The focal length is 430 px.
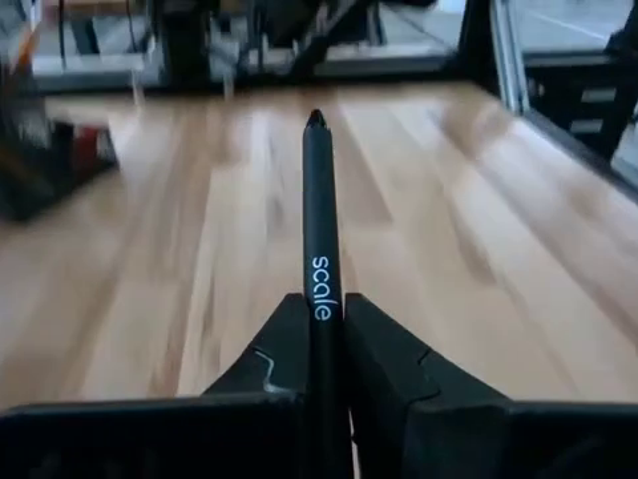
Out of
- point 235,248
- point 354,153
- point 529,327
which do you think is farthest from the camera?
point 354,153

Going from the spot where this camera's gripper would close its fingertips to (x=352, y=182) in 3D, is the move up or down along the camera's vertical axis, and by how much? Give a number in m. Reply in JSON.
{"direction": "up", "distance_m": 0.065}

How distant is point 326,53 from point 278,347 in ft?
1.674

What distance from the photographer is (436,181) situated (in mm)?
354

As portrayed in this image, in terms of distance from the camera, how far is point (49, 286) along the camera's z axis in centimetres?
24.4

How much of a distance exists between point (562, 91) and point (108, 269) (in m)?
0.583

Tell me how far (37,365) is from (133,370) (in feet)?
0.158

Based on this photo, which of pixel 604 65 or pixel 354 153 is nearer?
pixel 354 153

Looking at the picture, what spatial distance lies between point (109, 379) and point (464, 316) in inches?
7.08

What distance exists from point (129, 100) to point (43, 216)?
0.249 metres

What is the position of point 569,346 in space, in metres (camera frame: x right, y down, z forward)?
(0.123, 0.053, 0.217)

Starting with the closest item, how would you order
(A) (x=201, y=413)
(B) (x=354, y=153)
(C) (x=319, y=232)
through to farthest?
(A) (x=201, y=413) < (C) (x=319, y=232) < (B) (x=354, y=153)

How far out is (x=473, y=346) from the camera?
215mm

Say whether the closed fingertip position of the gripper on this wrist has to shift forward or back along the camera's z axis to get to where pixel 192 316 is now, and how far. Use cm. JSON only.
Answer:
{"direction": "forward", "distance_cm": 11.7}

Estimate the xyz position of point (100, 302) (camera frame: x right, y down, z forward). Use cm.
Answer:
(-12.3, 3.5, 23.4)

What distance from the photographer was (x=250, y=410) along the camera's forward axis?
0.110 feet

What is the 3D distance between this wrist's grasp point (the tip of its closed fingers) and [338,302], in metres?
0.016

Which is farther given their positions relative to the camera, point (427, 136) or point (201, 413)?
point (427, 136)

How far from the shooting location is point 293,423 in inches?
1.33

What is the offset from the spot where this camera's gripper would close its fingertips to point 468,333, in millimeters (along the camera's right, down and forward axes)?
(71, 28, 112)

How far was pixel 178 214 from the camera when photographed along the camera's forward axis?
0.309 m

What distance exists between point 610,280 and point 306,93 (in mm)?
381

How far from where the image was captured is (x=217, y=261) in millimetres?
266

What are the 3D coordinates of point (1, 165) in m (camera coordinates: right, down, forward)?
(-0.220, -0.051, 0.286)

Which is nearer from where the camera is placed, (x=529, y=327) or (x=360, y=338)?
(x=360, y=338)

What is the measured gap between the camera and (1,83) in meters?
0.269

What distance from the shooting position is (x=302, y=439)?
0.035 m
